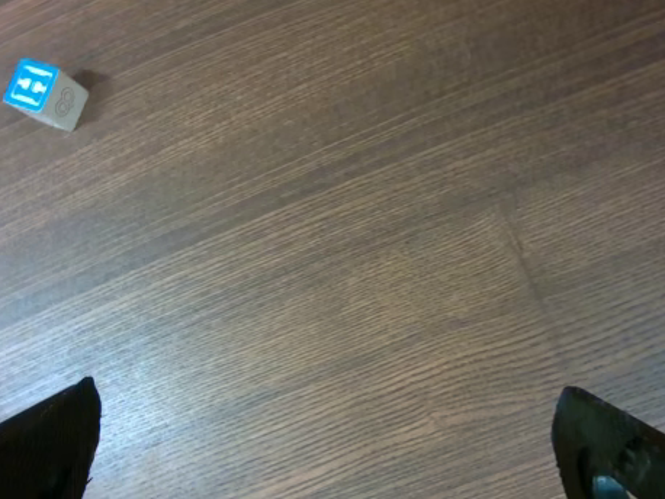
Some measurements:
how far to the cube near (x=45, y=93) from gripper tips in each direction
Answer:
left 17.3 cm, then up 3.2 cm, then forward 22.3 cm
